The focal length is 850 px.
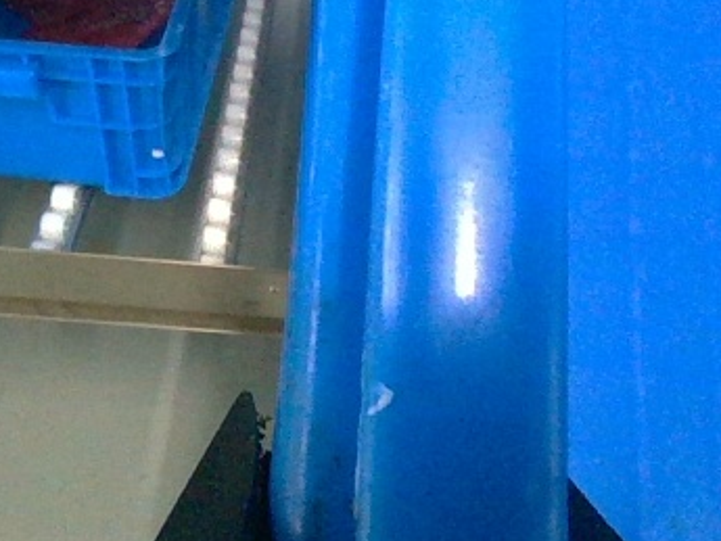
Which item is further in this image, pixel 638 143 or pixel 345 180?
pixel 638 143

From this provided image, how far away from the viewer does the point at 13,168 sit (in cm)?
75.0

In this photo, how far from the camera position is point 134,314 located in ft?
2.509

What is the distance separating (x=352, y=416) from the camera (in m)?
0.077

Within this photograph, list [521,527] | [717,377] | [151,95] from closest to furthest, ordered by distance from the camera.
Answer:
[521,527] → [717,377] → [151,95]

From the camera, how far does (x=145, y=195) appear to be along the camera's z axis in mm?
757

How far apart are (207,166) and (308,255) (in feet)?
2.622

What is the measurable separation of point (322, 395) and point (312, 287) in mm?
10

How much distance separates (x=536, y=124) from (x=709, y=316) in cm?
18.5

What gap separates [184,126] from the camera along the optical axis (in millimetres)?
763

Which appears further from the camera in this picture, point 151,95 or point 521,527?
point 151,95

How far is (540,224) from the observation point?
69 mm

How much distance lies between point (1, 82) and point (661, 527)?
60.4cm

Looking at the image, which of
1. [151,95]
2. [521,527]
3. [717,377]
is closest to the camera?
[521,527]

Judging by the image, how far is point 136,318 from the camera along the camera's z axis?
77.2cm

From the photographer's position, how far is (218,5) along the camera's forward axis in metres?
0.876

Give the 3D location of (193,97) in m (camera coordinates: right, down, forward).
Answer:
(-0.158, -0.164, 0.780)

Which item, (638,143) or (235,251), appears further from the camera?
(235,251)

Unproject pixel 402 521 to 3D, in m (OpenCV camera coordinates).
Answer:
(0.003, 0.019, 0.065)

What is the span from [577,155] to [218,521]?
0.191m

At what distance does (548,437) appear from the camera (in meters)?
0.066

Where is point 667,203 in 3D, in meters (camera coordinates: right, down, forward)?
(0.086, -0.019, 0.243)
